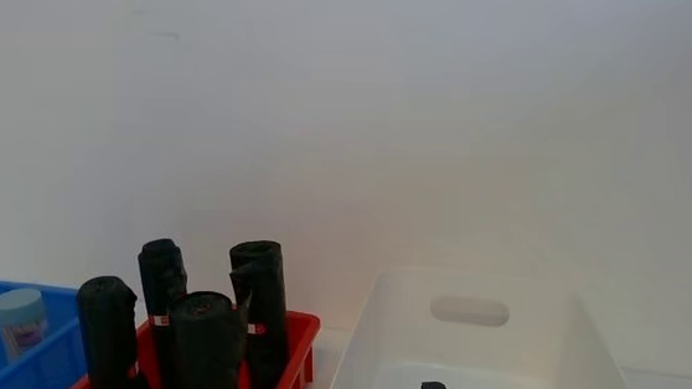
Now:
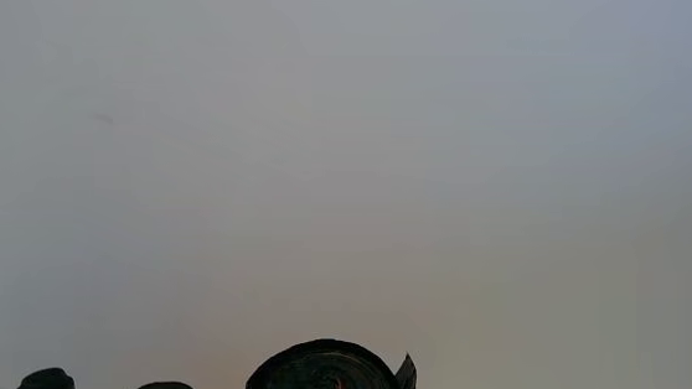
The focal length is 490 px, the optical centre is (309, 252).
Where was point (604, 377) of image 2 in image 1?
[624, 220]
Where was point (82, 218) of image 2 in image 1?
[159, 130]
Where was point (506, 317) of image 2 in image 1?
[536, 176]
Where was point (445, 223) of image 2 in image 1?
[479, 97]
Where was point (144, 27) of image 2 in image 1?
out of view
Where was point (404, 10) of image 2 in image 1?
out of view
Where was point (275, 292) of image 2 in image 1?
[333, 177]
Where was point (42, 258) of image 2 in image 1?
[127, 171]
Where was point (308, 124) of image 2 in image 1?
[353, 20]
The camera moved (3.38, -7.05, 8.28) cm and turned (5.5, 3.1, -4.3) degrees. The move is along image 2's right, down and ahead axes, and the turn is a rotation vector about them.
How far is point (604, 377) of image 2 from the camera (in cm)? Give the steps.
Match in image 1: (624, 220)
Lens distortion: small
Corrected for the turn = (624, 220) rotated by (-5.5, -3.1, 4.3) degrees = (588, 289)
Disparity in y = 289 − 377 = -88 px
Pixels from centre = 289 − 252 = 37 px
Depth = (focal length × move down − pixels from centre × move ahead) ÷ disparity = (490 × (-7.05) − 37 × 8.28) ÷ (-88) = (-3454.5 − 306.36) ÷ (-88) = -3760.86 ÷ (-88) = 42.7 cm
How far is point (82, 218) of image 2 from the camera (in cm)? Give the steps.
Match in image 1: (159, 130)
Lens distortion: small
Corrected for the turn = (159, 130) rotated by (-5.5, -3.1, 4.3) degrees = (141, 165)
Disparity in x = 141 − 82 = 59 px
Pixels from centre = 141 − 309 = -168 px
Depth = (focal length × move right − pixels from centre × move ahead) ÷ disparity = (490 × 3.38 − (-168) × 8.28) ÷ 59 = (1656.2 − (-1391.04)) ÷ 59 = 3047.24 ÷ 59 = 51.6 cm
